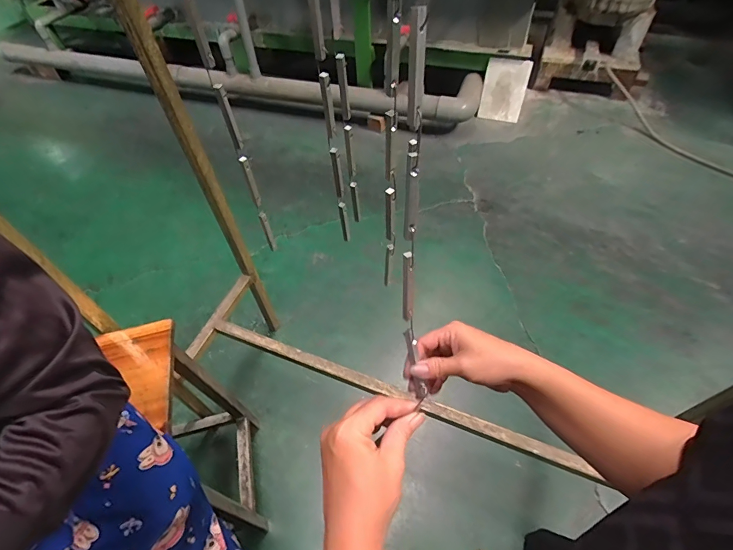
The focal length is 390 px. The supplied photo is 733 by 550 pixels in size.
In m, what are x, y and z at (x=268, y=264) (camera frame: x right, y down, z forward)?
(-0.427, -0.044, 1.712)

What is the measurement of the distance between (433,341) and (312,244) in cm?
127.5

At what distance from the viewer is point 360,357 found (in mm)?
1420

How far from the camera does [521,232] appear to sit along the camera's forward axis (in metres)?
1.781

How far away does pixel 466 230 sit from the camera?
5.595 ft

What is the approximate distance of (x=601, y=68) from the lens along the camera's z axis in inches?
87.73

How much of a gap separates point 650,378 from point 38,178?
3.007 meters

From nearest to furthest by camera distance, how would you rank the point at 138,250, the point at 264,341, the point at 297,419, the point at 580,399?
the point at 580,399, the point at 264,341, the point at 297,419, the point at 138,250

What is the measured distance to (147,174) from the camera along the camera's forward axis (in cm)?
205.0

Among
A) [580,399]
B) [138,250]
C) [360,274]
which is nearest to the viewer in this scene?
[580,399]

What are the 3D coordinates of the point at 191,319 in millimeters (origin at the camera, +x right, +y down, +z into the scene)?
(-685, 174, 1543)

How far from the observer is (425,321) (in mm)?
1533

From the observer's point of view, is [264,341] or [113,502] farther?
[264,341]

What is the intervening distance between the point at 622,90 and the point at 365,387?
2348 mm

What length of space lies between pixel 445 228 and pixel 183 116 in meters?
1.186

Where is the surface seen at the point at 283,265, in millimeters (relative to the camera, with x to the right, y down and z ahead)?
(-358, -41, 1700)

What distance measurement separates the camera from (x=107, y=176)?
6.697ft

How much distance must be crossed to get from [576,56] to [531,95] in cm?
28.4

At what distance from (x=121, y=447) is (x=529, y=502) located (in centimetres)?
109.1

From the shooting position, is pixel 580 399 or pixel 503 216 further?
pixel 503 216

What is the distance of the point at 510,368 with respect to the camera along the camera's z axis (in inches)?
15.07

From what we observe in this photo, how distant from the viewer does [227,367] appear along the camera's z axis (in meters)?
1.388
